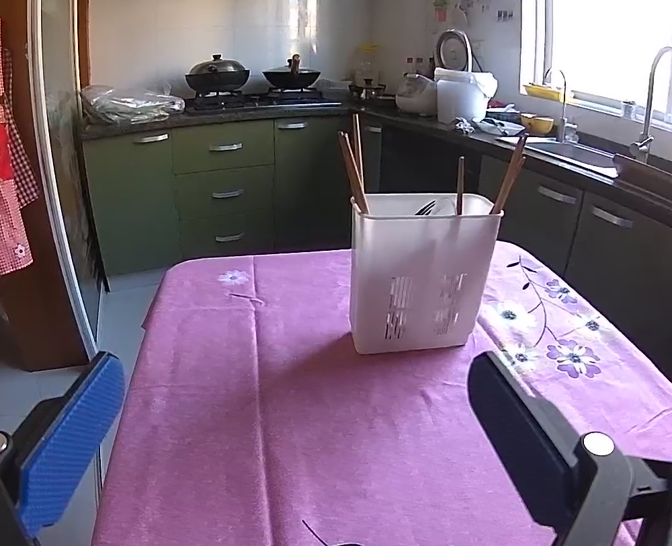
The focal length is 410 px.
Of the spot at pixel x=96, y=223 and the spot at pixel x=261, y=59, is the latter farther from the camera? yes
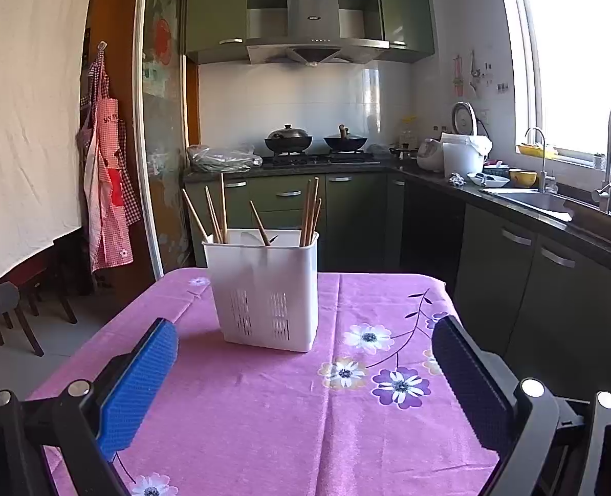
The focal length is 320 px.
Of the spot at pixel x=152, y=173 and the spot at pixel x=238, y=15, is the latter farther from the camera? yes
